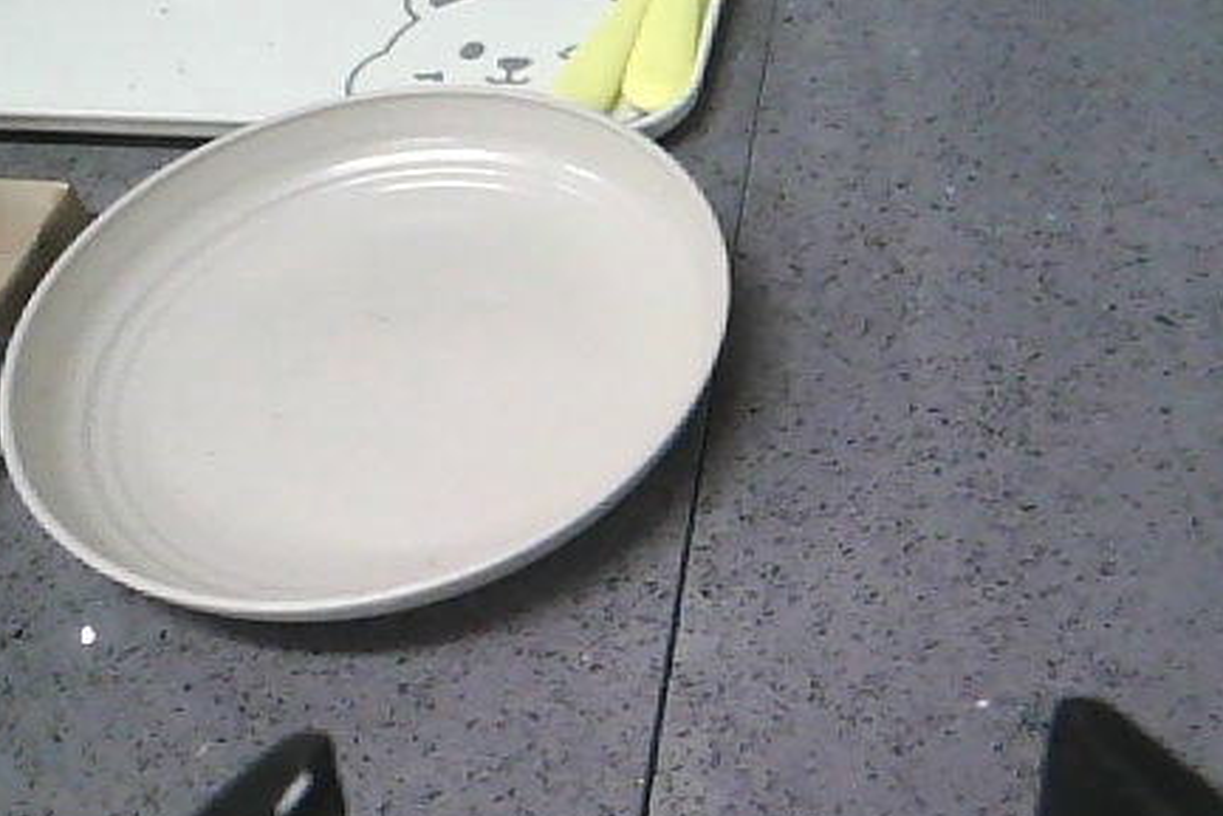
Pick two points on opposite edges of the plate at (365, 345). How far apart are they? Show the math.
True size ≈ 19.3 cm
Edges: (4, 455), (729, 257)
Size in the image = √((729 − 4)² + (455 − 257)²) = 752 px
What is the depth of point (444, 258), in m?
0.428
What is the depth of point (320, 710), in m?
0.331
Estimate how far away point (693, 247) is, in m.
0.390
